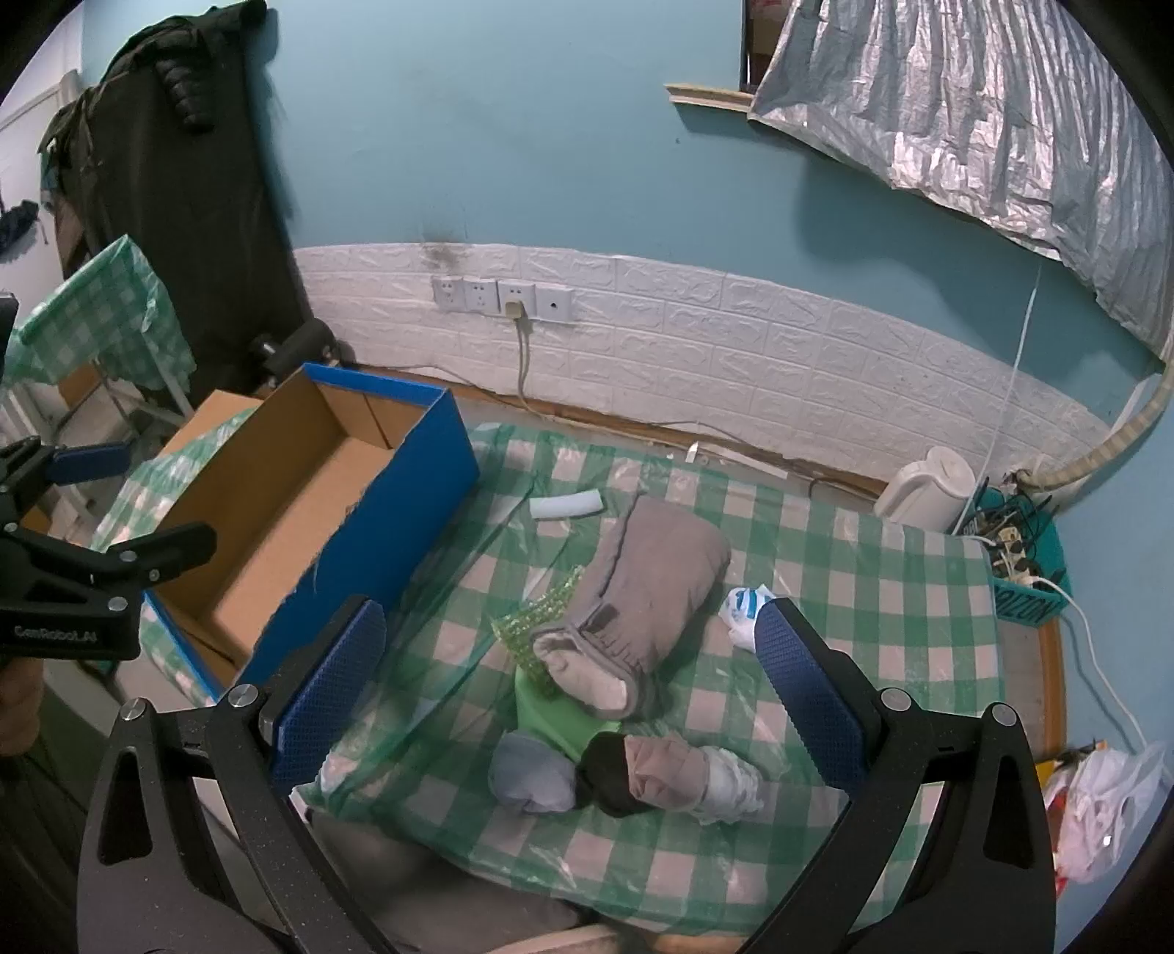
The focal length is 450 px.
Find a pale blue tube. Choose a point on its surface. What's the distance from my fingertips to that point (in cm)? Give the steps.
Where the fingertips would meet: at (572, 600), depth ≈ 12.9 cm
Pale blue tube: at (566, 505), depth ≈ 42.3 cm
Ahead = object depth - fingertip depth = 42.3 - 12.9 = 29.4 cm
Right of the fingertips ≈ -0.3 cm
Down from the fingertips ≈ -0.9 cm
Straight-line distance = √(ahead² + right² + down²) = √(29.4² + (-0.3)² + (-0.9)²) = 29.4 cm
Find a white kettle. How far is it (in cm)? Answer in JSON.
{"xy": [929, 489], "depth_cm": 59.9}
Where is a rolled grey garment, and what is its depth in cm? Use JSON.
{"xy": [646, 588], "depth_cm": 33.2}
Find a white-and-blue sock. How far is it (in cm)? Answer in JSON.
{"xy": [745, 606], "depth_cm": 32.5}
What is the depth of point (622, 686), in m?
0.279
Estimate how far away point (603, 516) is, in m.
0.429
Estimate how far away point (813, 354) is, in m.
0.724
